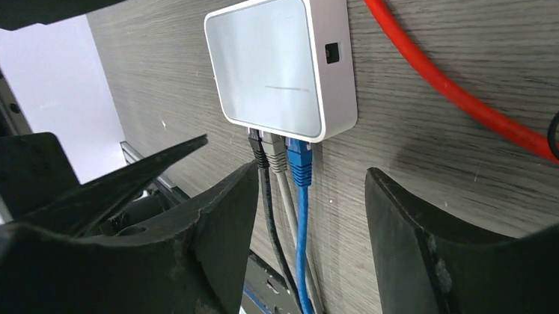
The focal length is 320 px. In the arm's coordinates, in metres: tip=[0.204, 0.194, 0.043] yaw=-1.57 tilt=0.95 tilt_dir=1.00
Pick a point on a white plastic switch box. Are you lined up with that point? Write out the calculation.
White plastic switch box: at (278, 37)
Where the gripper would land if lowered straight down: (354, 152)
Error right in the picture ≈ -0.028 m
Error up in the picture ≈ 0.057 m
Picture right, in the arm's axes = (cos(yaw), sin(yaw)) = (cos(-1.57), sin(-1.57)) = (0.001, -1.000)
Picture up, in the arm's axes = (-sin(yaw), cos(yaw)) = (1.000, 0.001)
Move = error right * picture right + error up * picture up = -0.028 * (0.001, -1.000) + 0.057 * (1.000, 0.001) = (0.057, 0.028) m
Goal = tip + move = (0.204, 0.194) + (0.057, 0.028) = (0.261, 0.222) m
Distance to move = sqrt(0.057^2 + 0.028^2) = 0.064 m
Lined up (within 0.02 m)? 0.064 >= 0.02, so no
